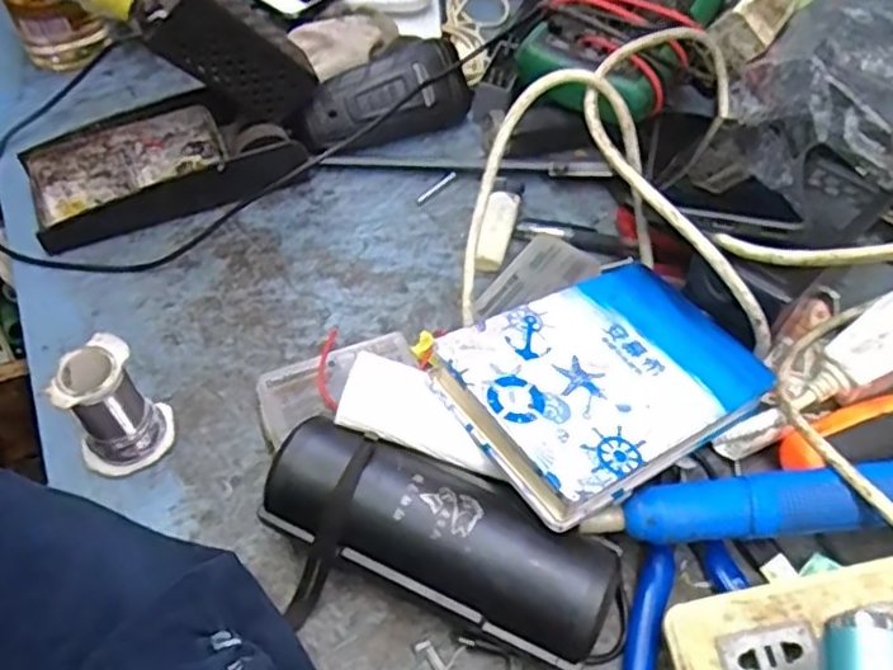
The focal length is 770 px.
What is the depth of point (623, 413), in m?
0.352
